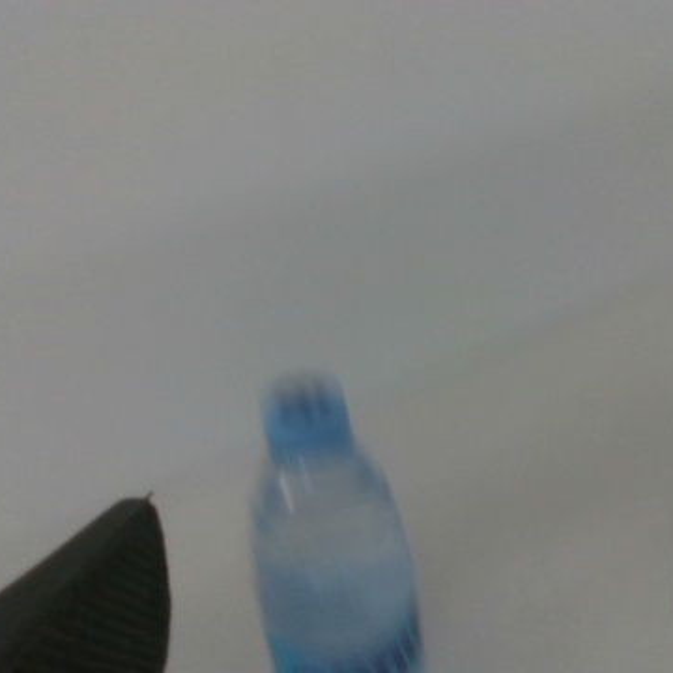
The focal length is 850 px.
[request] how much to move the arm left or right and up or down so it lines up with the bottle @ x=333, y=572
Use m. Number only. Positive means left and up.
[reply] 0.027, -0.126
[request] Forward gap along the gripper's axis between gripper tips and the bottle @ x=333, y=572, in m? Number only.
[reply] 0.168
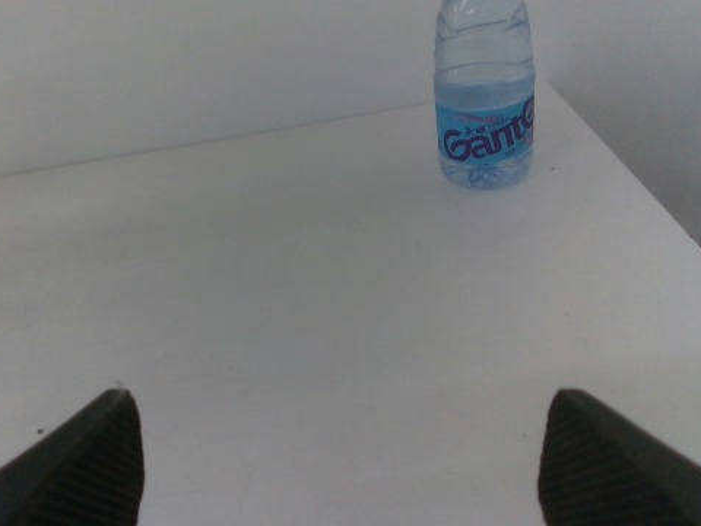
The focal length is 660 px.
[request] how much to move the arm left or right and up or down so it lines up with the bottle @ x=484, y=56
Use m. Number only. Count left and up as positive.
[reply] -0.103, 0.048
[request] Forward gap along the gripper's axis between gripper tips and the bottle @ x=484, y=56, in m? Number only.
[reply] 0.335
